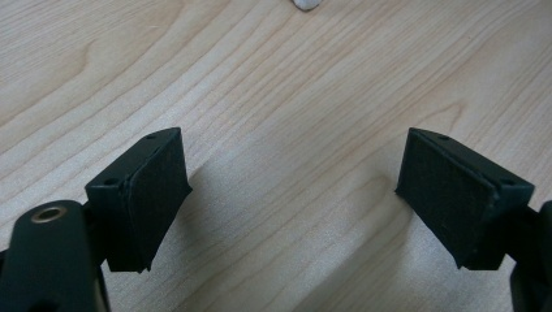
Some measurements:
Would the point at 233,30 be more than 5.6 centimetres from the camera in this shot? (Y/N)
Y

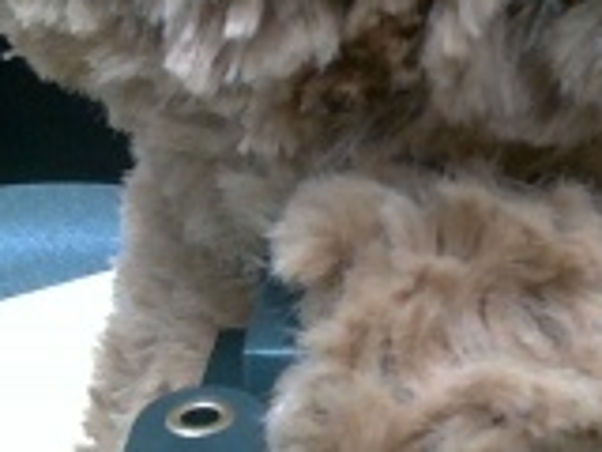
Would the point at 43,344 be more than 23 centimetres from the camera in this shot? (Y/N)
Y

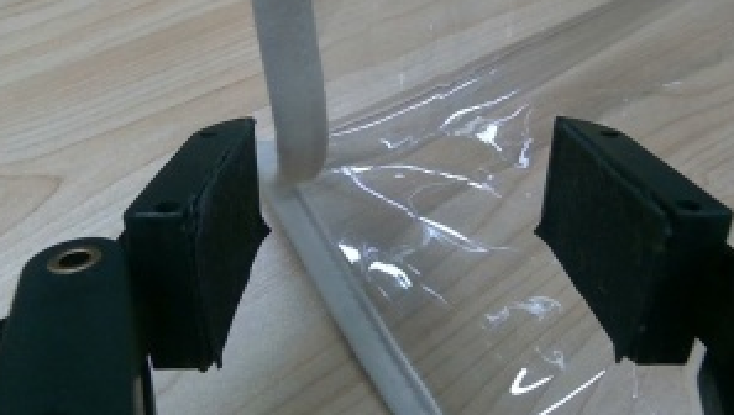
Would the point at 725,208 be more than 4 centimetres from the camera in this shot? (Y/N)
Y

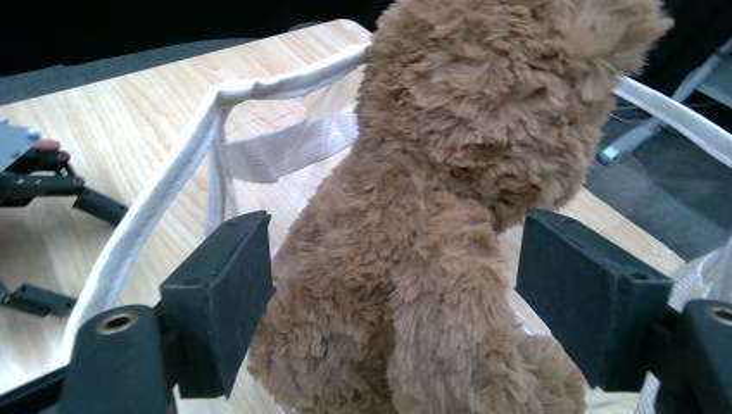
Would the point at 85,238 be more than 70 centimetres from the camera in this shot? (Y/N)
N

